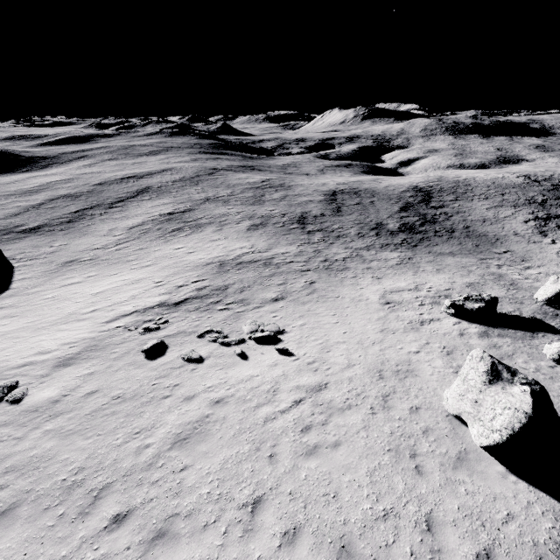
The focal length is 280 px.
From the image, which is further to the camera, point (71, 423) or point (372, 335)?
point (372, 335)

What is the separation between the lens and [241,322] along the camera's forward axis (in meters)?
17.6

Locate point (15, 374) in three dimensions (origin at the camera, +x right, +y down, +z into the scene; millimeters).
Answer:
(-11986, 4260, 12680)

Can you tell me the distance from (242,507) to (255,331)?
9507 millimetres

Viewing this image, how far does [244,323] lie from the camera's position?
688 inches

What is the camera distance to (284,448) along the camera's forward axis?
27.9 ft

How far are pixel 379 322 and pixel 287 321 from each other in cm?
565

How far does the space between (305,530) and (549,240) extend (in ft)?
162

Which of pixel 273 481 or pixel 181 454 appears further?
pixel 181 454

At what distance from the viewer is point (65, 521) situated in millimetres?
6734

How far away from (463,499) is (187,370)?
10.5 m

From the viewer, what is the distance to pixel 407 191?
58.5m

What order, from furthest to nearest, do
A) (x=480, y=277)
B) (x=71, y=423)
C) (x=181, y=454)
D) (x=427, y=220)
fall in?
(x=427, y=220)
(x=480, y=277)
(x=71, y=423)
(x=181, y=454)

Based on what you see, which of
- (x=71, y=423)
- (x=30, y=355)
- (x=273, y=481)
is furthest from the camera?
(x=30, y=355)

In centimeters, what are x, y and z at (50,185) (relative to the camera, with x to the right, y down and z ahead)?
(-6214, -2568, 7575)

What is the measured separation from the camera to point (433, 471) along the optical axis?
7.75 meters

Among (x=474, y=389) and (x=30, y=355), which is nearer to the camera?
(x=474, y=389)

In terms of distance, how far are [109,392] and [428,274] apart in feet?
91.1

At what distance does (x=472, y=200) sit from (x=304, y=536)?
204 ft

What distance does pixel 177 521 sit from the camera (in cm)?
669

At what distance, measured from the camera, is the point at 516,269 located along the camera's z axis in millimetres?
30969

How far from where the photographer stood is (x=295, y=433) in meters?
9.00

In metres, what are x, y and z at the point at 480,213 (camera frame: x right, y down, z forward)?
(34.09, -11.36, 47.53)
